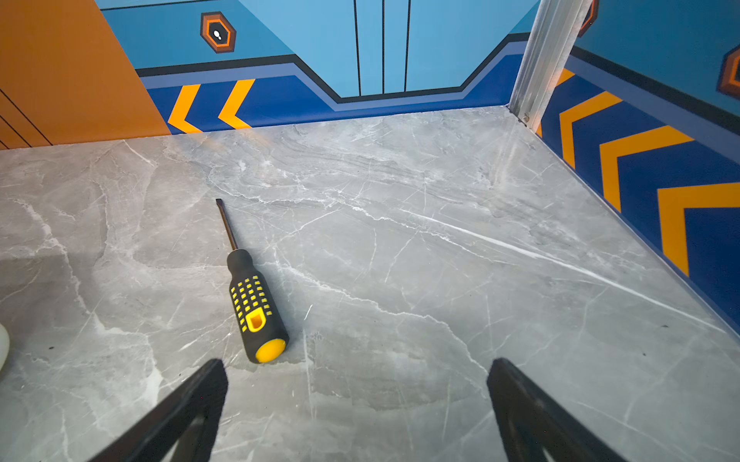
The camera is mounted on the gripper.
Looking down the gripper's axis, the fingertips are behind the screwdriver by 57 millimetres.
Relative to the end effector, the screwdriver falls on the left.
